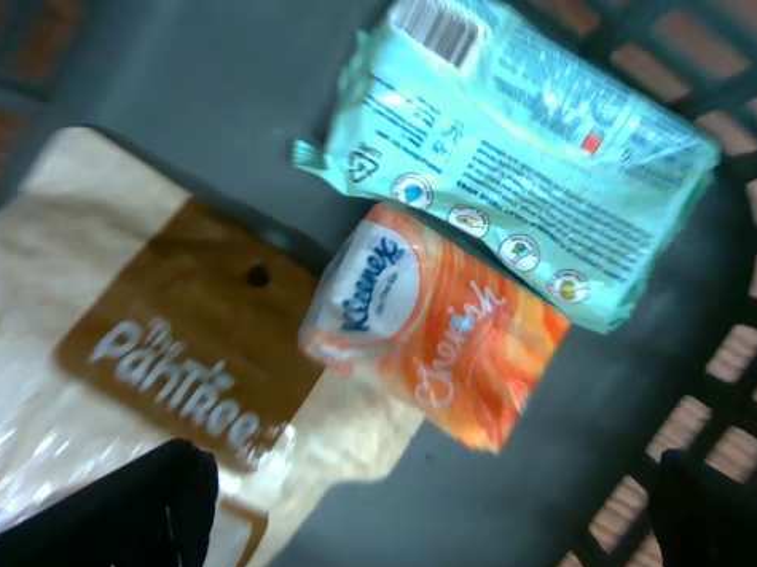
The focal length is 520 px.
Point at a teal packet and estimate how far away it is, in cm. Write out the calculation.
Location: (491, 134)
Edges: (462, 229), (568, 51)
Span in the image = sqrt((568 - 462)**2 + (229 - 51)**2) = 207 px
True span ~ 5.4 cm
Depth = focal length * true span / span in the image = 520 * 5.4 / 207 = 13.6 cm
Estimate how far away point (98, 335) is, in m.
0.151
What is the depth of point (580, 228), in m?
0.147
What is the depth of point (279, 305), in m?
0.167
